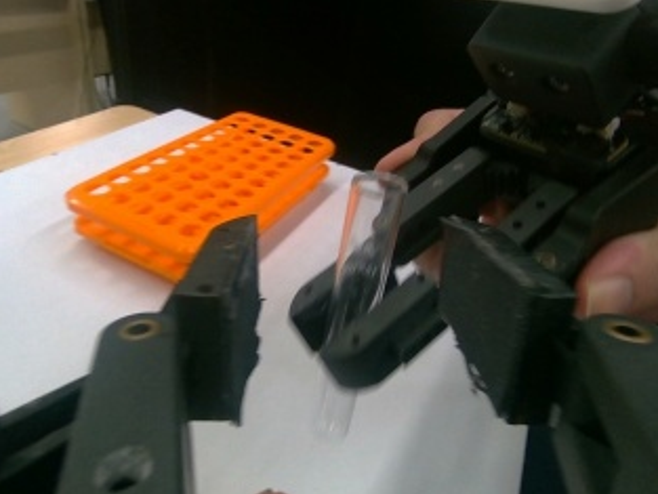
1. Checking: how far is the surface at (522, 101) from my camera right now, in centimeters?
14.7
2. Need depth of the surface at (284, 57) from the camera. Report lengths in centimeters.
119.0
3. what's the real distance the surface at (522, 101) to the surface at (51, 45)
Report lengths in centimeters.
181.9
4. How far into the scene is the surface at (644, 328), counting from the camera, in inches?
2.9
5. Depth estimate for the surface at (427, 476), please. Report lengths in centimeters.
25.0
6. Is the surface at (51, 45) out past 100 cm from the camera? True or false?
True
